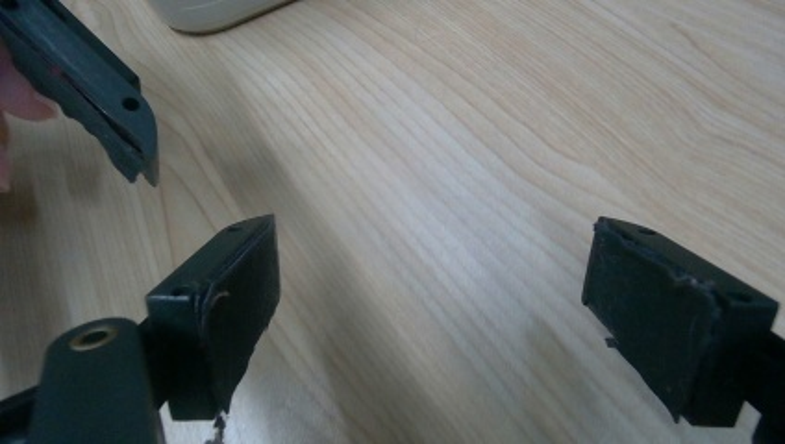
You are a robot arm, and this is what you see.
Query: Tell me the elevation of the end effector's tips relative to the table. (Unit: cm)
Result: 1.9 centimeters
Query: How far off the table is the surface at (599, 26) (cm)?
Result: 0.0 centimeters
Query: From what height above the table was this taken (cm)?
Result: 11.8 centimeters
